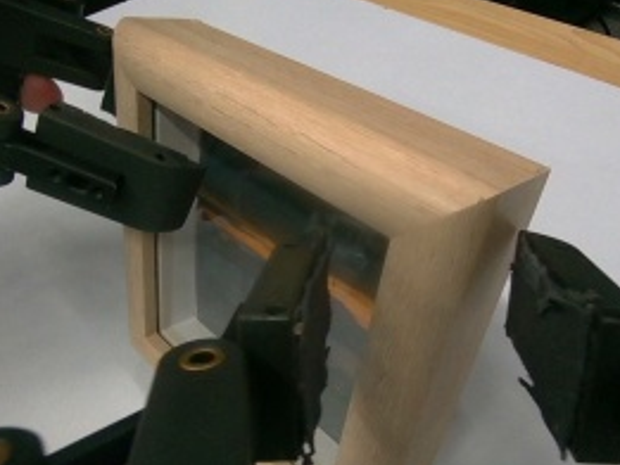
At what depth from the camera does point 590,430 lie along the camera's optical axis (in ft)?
0.225

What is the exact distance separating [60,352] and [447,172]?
204 millimetres

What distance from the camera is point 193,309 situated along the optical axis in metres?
0.189

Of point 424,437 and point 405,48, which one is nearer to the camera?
point 424,437

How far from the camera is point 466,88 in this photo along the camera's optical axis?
319mm

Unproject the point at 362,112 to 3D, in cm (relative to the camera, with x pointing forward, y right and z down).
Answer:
(9.3, 1.0, -2.2)

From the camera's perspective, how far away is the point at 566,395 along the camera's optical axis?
0.071 meters

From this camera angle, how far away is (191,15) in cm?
44.8

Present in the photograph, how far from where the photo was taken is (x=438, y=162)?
77 mm

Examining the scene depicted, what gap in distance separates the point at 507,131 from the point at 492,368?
152 millimetres

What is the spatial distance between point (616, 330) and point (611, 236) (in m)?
0.185

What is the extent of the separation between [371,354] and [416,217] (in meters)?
0.028

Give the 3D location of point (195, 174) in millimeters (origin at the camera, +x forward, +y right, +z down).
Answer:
(143, -30, -15)

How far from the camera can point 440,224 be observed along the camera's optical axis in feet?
0.236

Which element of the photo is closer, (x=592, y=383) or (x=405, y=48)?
(x=592, y=383)

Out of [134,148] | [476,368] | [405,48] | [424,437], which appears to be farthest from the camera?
[405,48]

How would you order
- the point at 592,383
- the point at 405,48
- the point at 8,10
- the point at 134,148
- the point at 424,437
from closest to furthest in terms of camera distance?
1. the point at 592,383
2. the point at 424,437
3. the point at 134,148
4. the point at 8,10
5. the point at 405,48

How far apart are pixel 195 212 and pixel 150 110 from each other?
0.034 meters

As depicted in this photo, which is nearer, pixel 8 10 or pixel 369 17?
pixel 8 10

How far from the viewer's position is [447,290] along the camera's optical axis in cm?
7.6

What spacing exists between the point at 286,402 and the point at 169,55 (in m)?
0.097

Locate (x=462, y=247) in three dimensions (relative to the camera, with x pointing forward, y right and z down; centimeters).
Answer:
(7.3, 2.2, 0.2)

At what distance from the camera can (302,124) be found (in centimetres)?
9.0
